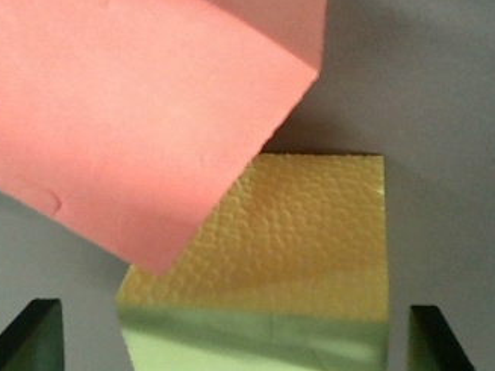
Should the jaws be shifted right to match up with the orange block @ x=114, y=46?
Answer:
No.
